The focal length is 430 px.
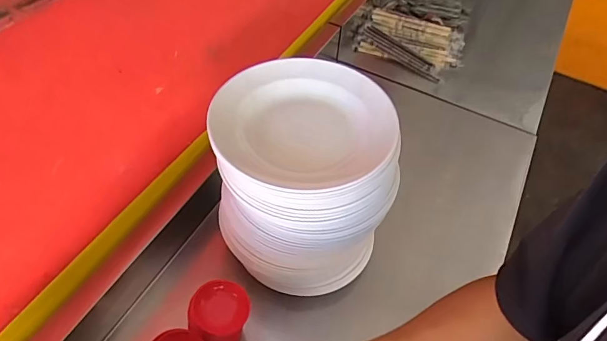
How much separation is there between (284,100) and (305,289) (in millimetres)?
271

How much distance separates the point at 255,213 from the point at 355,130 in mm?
162

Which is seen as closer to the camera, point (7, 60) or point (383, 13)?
point (7, 60)

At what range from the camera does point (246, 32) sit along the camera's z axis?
4.163 feet

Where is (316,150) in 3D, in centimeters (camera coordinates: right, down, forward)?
(1.6, -2.4, 51.8)

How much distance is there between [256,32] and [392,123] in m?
0.907

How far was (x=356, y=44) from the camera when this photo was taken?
1.089 metres

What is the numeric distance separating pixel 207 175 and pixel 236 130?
189mm

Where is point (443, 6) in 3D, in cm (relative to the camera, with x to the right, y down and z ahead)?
(40.3, -47.3, 123.5)

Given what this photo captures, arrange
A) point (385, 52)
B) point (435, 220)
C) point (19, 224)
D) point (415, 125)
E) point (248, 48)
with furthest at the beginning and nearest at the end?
1. point (248, 48)
2. point (415, 125)
3. point (385, 52)
4. point (435, 220)
5. point (19, 224)

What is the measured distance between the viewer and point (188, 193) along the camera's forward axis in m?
0.657

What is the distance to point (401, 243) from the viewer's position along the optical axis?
2.503 feet

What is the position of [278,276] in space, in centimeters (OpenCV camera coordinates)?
(-3.4, 14.6, 58.6)

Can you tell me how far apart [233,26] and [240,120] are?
0.819m

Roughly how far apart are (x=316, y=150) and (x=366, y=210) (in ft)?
0.307

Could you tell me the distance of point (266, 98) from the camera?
1.776 feet

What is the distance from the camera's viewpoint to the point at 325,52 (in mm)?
1036

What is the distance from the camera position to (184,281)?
2.411 ft

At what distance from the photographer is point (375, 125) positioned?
0.526 meters

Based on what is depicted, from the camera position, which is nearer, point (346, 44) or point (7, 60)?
point (7, 60)

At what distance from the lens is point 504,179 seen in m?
0.832

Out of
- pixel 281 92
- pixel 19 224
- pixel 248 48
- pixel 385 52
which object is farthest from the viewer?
pixel 248 48

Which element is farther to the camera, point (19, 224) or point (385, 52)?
point (385, 52)
